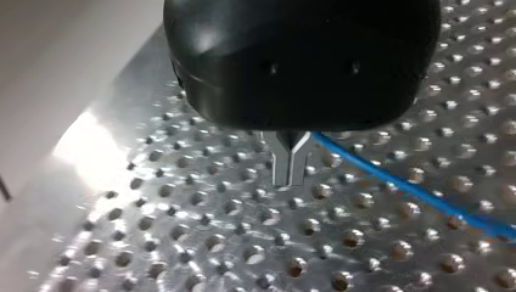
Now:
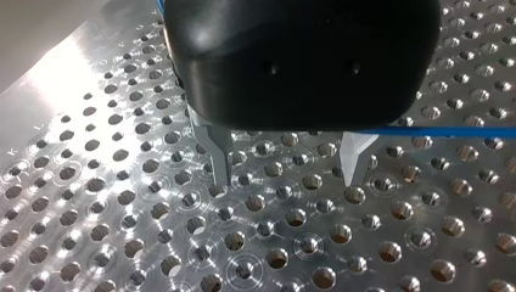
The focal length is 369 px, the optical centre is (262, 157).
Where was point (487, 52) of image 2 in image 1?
out of view
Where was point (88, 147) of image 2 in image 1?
[142, 226]
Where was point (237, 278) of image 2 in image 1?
out of view
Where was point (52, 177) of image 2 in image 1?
[110, 265]
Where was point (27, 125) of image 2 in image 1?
[70, 205]
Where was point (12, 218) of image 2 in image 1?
out of view
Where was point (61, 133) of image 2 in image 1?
[110, 211]
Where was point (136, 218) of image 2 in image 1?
out of view
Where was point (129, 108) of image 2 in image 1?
[178, 177]
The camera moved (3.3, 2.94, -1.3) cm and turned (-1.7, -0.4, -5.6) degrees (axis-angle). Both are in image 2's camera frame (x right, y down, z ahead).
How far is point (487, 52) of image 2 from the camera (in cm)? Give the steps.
Match in image 1: out of view, so can't triangulate
Depth by eye ≈ 20.9 cm
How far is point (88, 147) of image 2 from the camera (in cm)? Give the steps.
Match in image 1: (142, 226)
Lens distortion: small
Corrected for the turn = (142, 226) rotated by (1.7, 0.4, 5.6) degrees = (140, 203)
Shift in y = 203 - 147 = 56 px
Pixels from centre = 203 - 157 = 46 px
Depth = (focal length × move down - pixels from centre × move ahead) / shift = (369 × 2.94 - 46 × (-1.3)) / 56 = (1084.86 - (-59.8)) / 56 = 1144.66 / 56 = 20.4 cm
